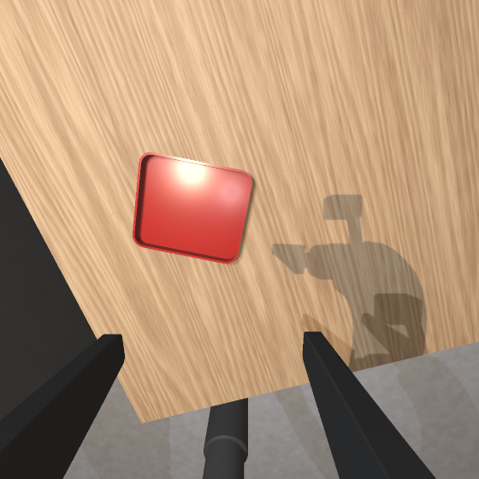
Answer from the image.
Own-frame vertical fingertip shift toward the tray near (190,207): up
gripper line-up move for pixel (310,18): 11cm right and 27cm up
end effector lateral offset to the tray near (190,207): 7cm left
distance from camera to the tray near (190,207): 37cm
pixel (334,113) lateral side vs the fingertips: right
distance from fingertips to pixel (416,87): 43cm
